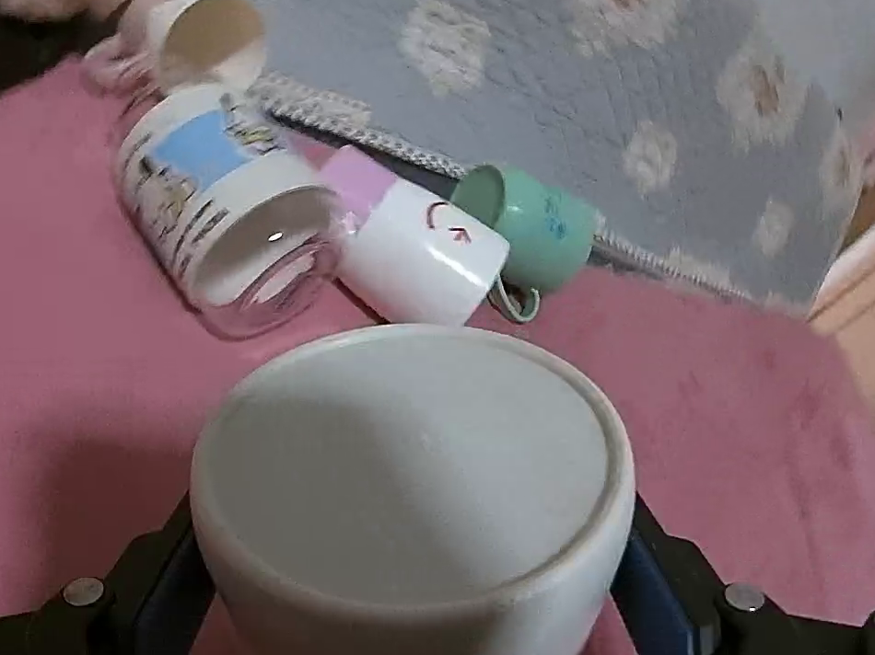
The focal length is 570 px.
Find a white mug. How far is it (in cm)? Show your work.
Position in the image: (414, 258)
Endpoints: (363, 299), (429, 192)
Apparent span = √((429 - 363)² + (299 - 192)²) = 126 px
Real span ≈ 6.7 cm
Distance = focal length × real span / apparent span = 570 × 6.7 / 126 = 30.3 cm
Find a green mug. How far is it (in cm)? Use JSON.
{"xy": [548, 228], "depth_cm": 40.1}
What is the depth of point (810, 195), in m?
0.719
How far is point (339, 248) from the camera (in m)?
0.282
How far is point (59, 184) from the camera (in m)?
0.238
